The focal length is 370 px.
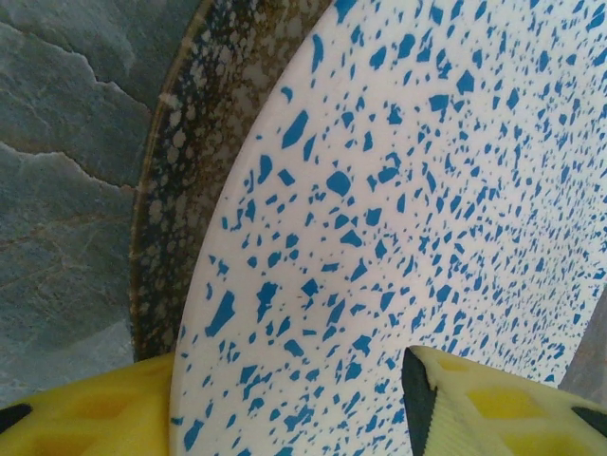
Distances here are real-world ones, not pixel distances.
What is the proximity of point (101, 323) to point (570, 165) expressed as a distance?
199 millimetres

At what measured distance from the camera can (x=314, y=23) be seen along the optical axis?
0.09 meters

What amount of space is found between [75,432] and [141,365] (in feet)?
0.07

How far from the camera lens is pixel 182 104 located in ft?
0.24

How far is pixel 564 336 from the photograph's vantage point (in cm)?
22.2

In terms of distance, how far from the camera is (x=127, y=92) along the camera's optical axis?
88mm

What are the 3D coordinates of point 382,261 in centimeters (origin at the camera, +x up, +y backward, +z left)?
(-1.0, -11.6, -2.6)

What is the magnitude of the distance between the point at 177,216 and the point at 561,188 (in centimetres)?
17.3

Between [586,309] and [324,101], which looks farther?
[586,309]

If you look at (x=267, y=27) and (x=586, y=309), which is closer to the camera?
(x=267, y=27)

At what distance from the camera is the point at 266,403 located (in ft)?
0.32

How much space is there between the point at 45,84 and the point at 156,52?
0.082 ft

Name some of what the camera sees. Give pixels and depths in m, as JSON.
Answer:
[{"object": "dark-rimmed plate", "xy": [176, 180], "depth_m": 0.079}, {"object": "white blue-speckled plate", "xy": [398, 189], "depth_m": 0.112}, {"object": "tabletop", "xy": [57, 189], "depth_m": 0.087}]

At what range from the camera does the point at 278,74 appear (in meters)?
0.09

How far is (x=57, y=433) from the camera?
60 mm

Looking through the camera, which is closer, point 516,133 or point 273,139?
point 273,139

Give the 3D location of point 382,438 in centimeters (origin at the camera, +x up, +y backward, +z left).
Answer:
(-8.1, -14.4, -3.3)

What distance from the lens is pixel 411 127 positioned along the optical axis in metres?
0.11
